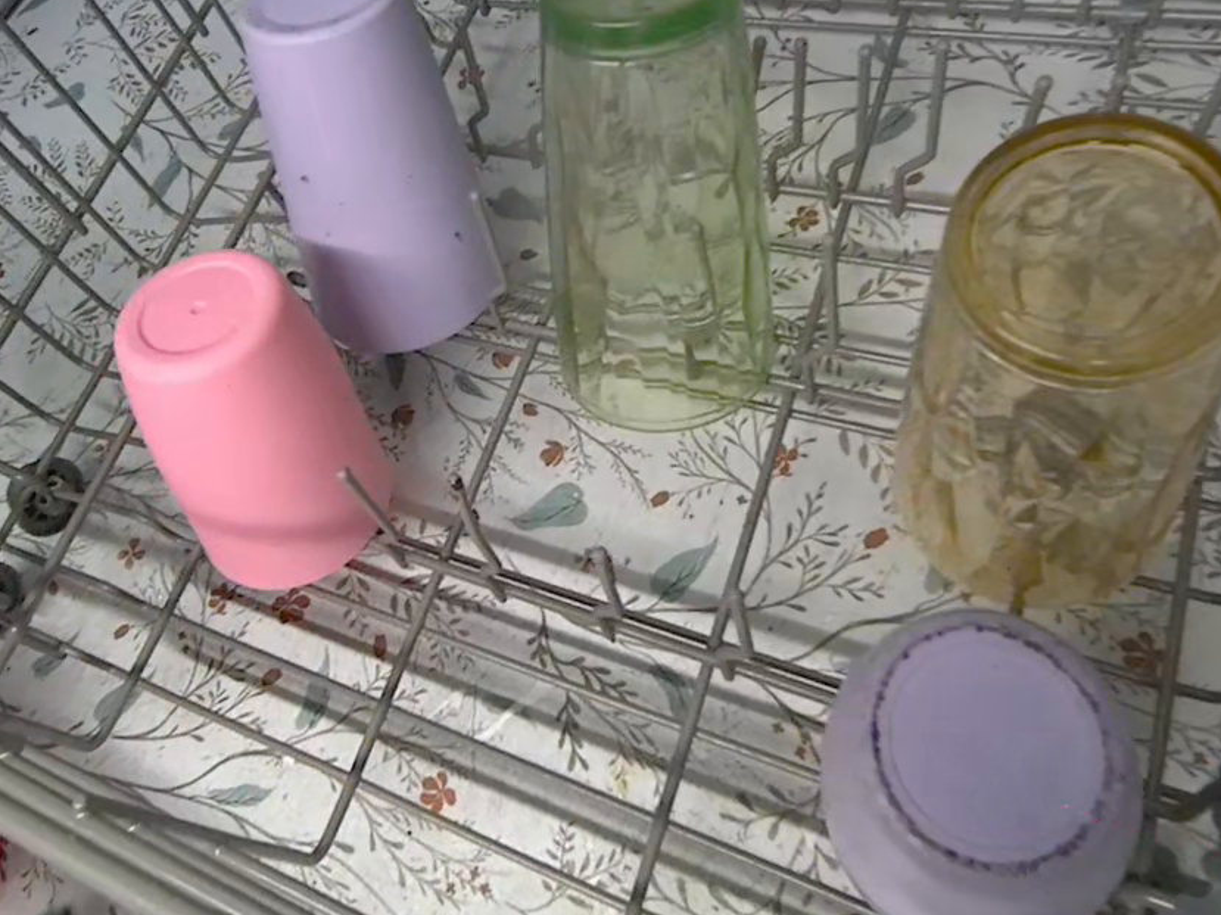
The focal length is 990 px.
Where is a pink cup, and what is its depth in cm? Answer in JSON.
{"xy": [240, 391], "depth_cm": 31.3}
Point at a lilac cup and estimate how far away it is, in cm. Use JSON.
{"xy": [977, 747], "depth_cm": 19.7}
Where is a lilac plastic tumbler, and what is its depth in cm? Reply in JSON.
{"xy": [368, 146], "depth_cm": 34.9}
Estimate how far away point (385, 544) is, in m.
0.428
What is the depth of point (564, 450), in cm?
42.7
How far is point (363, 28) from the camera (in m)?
0.329
